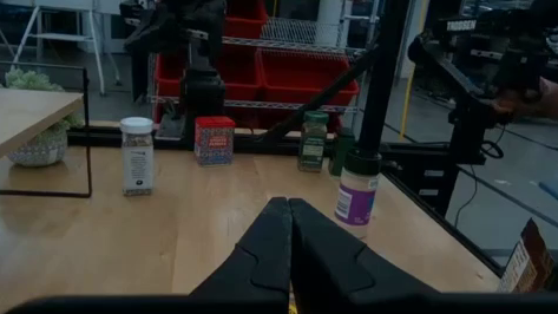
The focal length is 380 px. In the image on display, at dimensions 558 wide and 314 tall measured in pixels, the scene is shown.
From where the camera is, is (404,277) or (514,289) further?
(514,289)

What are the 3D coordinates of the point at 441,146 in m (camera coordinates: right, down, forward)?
(0.372, -0.023, 0.898)

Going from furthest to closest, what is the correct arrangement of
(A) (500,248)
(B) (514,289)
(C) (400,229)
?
(A) (500,248), (C) (400,229), (B) (514,289)

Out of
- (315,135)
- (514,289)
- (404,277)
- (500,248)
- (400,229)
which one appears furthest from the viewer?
(500,248)

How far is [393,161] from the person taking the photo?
82.7cm

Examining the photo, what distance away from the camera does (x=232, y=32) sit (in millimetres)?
1957

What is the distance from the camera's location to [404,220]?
575mm

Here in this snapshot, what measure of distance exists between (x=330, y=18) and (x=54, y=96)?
222.7 centimetres

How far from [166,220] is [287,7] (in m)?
2.094

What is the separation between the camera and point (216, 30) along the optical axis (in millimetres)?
534

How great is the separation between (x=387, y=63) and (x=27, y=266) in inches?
26.37

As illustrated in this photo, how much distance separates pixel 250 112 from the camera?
6.910ft

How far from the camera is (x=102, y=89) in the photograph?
4.173m

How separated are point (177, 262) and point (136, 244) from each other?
2.36 inches

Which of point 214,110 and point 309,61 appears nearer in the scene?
point 214,110

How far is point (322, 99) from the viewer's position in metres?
0.771

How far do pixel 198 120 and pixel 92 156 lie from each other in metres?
0.201

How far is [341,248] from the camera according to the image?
0.075 m

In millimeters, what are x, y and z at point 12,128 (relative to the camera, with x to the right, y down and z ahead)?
(-243, -26, 331)

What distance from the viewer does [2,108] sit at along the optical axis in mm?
382

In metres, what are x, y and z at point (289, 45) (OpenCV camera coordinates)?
(0.055, -0.609, 2.085)

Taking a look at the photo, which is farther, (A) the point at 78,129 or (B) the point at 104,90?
(B) the point at 104,90

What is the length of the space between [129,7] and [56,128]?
0.727ft
